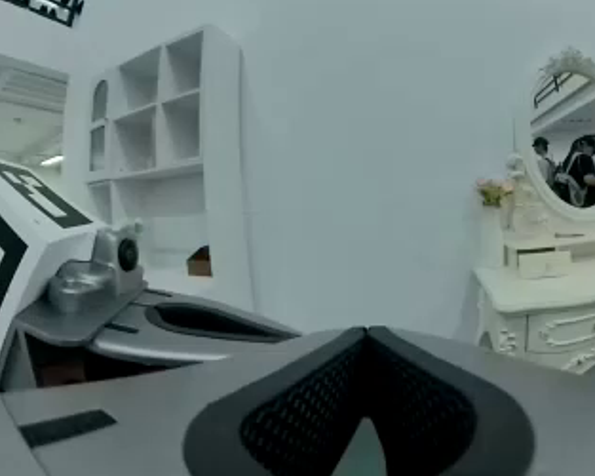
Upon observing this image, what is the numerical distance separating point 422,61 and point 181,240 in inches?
55.63

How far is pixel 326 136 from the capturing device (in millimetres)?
1196

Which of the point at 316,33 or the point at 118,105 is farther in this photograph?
the point at 118,105

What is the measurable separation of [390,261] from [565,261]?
0.666 meters

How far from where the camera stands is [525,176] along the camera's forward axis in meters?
0.837

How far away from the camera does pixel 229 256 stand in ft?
4.315

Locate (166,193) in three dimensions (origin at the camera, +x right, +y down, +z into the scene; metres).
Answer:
(-0.685, -0.213, 1.488)

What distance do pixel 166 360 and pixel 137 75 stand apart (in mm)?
1861

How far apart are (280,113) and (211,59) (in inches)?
15.60

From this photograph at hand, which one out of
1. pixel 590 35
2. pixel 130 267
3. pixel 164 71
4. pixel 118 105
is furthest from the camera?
pixel 118 105

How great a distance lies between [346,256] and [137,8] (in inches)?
83.29

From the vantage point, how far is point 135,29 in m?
1.586

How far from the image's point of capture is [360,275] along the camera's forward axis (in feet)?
4.019

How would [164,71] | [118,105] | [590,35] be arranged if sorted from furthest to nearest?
[118,105] > [164,71] > [590,35]

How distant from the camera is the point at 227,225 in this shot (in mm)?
1307

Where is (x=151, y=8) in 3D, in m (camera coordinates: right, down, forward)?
(-1.066, -1.427, 1.526)

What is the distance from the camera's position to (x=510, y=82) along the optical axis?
81.8 cm

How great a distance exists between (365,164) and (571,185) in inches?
34.75

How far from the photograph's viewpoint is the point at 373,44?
103.4 cm

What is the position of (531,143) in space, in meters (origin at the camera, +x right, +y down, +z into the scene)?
(0.867, -0.334, 0.805)

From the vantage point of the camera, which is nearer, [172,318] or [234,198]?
[172,318]

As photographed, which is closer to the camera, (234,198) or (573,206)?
(573,206)

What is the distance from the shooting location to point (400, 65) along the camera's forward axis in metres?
1.003
